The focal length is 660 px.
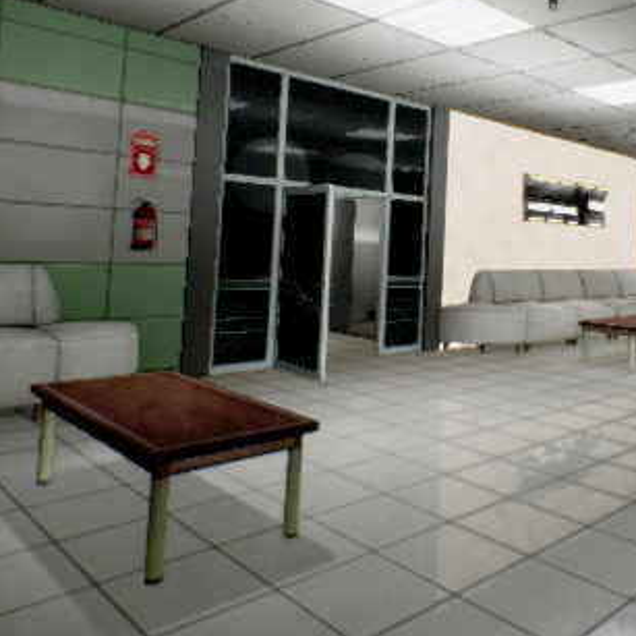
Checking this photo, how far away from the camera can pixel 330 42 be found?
607cm

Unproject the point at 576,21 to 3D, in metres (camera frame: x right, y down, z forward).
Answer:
(2.10, -2.41, 4.84)

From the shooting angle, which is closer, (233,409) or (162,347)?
(233,409)

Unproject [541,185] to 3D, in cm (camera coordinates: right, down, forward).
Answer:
(360, -212, 1003)

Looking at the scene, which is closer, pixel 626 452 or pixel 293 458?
pixel 293 458

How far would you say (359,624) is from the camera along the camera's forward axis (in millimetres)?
2640

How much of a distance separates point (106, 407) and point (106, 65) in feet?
12.6

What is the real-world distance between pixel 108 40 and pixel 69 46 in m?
0.35

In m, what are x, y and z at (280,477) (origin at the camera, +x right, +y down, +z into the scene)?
(-0.17, 0.89, 4.20)

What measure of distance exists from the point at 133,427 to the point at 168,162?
3.99 meters

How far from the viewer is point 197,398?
3805 millimetres

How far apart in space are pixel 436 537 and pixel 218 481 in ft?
4.55

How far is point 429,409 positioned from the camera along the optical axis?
228 inches

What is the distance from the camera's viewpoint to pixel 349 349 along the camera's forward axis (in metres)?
9.00

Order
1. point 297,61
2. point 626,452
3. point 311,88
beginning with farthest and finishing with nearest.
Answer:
point 311,88
point 297,61
point 626,452

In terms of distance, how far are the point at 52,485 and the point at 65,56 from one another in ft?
12.3

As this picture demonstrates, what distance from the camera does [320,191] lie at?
681 cm

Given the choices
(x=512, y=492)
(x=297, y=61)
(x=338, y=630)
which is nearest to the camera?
(x=338, y=630)

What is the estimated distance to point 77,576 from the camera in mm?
3103

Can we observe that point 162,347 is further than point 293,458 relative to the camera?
Yes

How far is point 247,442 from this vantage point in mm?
3109

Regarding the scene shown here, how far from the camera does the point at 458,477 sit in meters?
4.12

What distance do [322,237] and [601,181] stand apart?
690 centimetres
